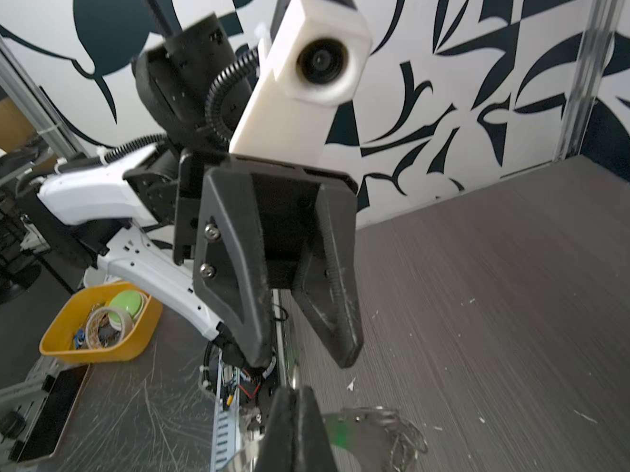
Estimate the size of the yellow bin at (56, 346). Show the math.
Actual size ≈ 25.1 cm
Opposite edges: (50, 325), (159, 319)
Apparent size = √((159 - 50)² + (325 - 319)²) = 109 px
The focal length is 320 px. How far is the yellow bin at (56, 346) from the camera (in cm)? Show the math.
Distance = focal length × actual size / apparent size = 320 × 25.1 / 109 = 73.7 cm
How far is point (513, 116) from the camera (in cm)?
70.7
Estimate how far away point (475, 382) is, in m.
0.457
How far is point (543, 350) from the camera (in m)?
0.461
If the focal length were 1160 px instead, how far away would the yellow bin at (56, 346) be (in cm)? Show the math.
Distance = focal length × actual size / apparent size = 1160 × 25.1 / 109 = 267.1 cm
